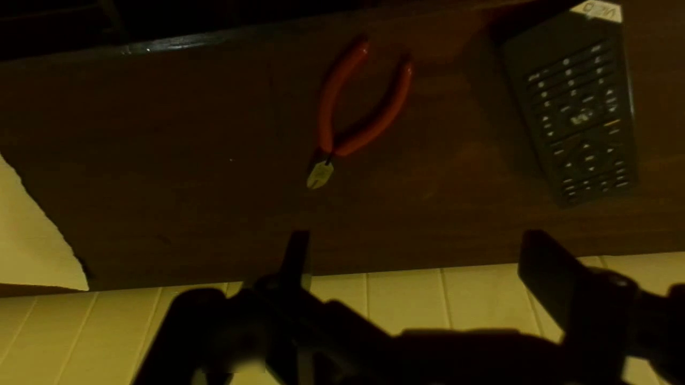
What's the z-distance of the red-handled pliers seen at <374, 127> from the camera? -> The z-distance from the camera to the red-handled pliers seen at <374, 127> is 256 millimeters.
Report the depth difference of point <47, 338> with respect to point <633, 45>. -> From the viewpoint, point <47, 338> is farther than point <633, 45> by approximately 191 millimeters.
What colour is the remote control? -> Black
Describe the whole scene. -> A small pair of cutting pliers and a remote control lie on a dark brown wooden surface. Below it is a pale yellowish area with thin lines, and dark gripper parts reach in from the bottom edge. The lighting is dim.
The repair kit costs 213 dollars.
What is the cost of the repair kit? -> The repair kit costs 213 dollars.
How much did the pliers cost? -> Can't tell from the photo.
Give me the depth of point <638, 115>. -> The camera sees point <638, 115> at a depth of 265 millimeters.
